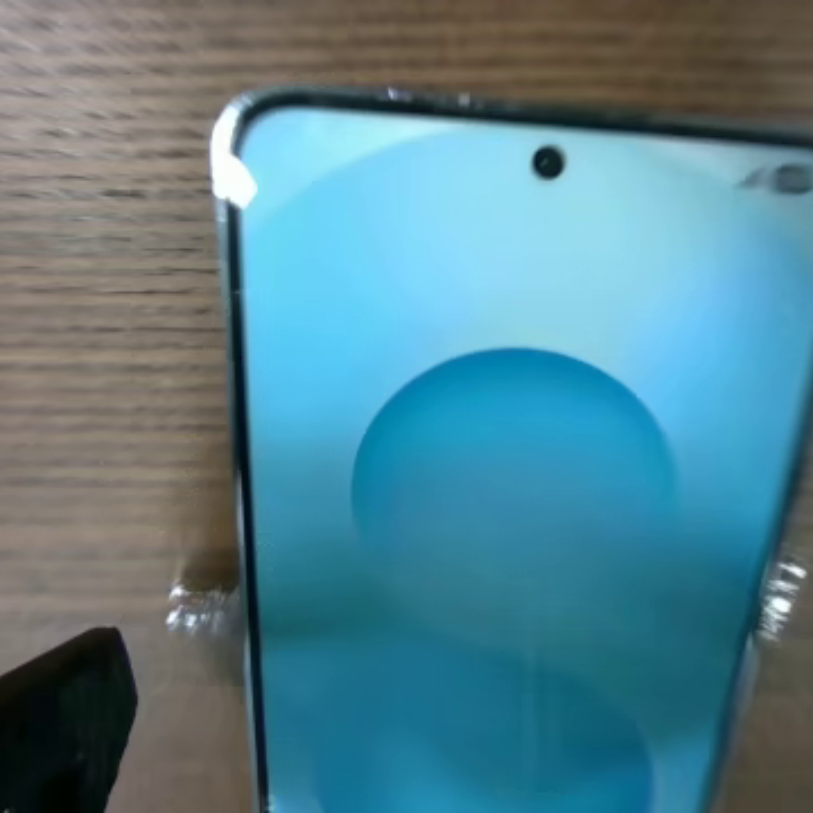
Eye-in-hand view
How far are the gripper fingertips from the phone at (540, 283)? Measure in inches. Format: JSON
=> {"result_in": 2.0}
